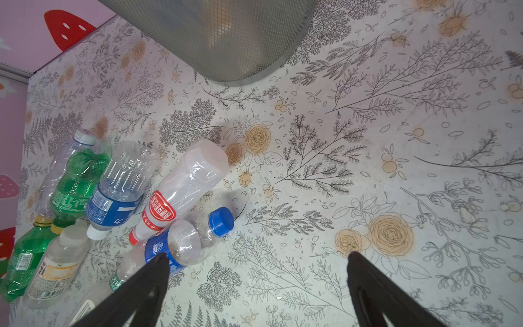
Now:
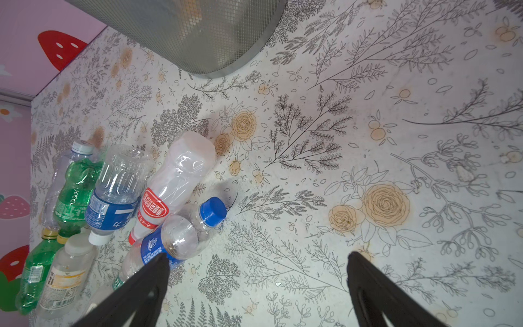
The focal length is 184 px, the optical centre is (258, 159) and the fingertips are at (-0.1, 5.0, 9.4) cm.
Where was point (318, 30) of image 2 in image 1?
[340, 57]
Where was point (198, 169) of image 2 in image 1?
[212, 179]
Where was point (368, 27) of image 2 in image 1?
[389, 62]
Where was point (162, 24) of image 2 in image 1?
[185, 26]
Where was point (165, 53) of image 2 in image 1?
[183, 55]
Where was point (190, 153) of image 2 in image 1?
[206, 164]
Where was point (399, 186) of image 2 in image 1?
[405, 219]
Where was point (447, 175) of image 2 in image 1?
[451, 214]
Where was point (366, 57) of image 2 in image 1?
[385, 91]
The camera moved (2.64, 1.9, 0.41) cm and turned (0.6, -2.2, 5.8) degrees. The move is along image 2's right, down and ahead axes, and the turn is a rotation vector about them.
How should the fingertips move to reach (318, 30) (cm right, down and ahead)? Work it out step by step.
In image 1: (340, 57)
Lens distortion: small, but non-square pixels can throw off triangulation
Depth ≈ 22.0 cm
Right of the camera ≈ 7.1 cm
Down from the camera ≈ -14.5 cm
From the fingertips = (right, down, depth) - fingertips = (7.1, -14.5, 22.0) - (-0.1, 5.0, 9.4) = (7.2, -19.5, 12.6) cm
Would closing now pinch that exact spot? no
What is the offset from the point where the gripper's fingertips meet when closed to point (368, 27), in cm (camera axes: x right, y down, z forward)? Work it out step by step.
In image 1: (389, 62)
Lens distortion: small
Corrected for the turn = (389, 62) rotated by (-0.6, 2.2, -5.8) degrees = (388, 48)
Parallax in y = 48 - 27 = 21 px
Pixels from centre = 48 - 159 = -111 px
Depth = (focal length * move down - pixels from centre * move ahead) / parallax = (184 * 1.9 - (-111) * 0.41) / 21 = (349.6 - (-45.51)) / 21 = 395.11 / 21 = 18.8 cm
Right of the camera ≈ 11.2 cm
Down from the camera ≈ -12.7 cm
From the fingertips = (right, down, depth) - fingertips = (11.2, -12.7, 18.8) - (-0.1, 5.0, 9.4) = (11.3, -17.7, 9.4) cm
Would closing now pinch that exact spot? no
